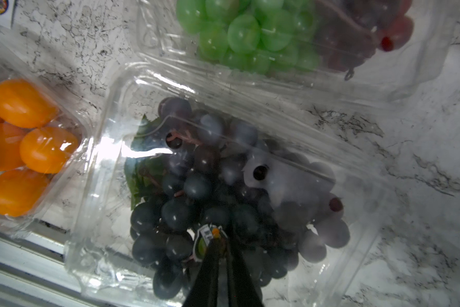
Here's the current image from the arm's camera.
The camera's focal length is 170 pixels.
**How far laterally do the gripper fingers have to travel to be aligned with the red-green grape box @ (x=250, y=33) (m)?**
That's 0.014 m right.

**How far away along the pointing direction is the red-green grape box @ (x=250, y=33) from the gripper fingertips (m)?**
0.050 m along the approach axis.

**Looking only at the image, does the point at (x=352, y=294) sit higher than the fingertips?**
No.

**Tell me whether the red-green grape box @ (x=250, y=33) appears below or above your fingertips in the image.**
The red-green grape box @ (x=250, y=33) appears above the fingertips in the image.

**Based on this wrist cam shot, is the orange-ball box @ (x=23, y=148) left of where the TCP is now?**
Yes.

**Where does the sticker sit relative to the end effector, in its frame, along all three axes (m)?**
It needs 0.009 m left, 0.009 m up and 0.001 m back.

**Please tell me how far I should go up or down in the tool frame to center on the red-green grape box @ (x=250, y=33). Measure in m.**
0.099 m up in the wrist view.

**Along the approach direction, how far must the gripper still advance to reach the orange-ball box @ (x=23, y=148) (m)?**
Roughly 0.046 m.

